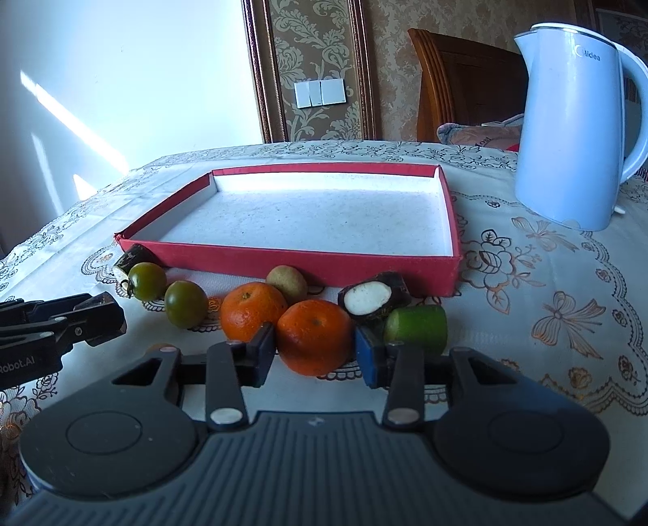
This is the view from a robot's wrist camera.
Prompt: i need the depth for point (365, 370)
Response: 10.6 centimeters

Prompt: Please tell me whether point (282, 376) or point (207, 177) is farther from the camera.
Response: point (207, 177)

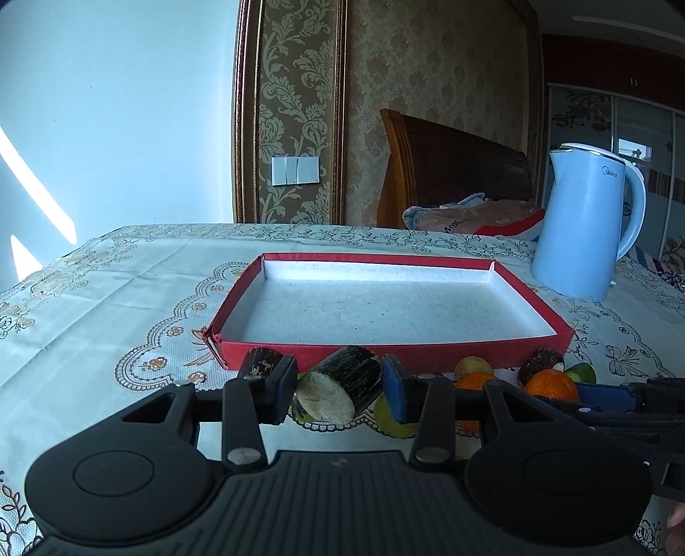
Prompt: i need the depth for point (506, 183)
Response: 190.5 centimeters

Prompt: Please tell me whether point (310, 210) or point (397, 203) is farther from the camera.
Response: point (397, 203)

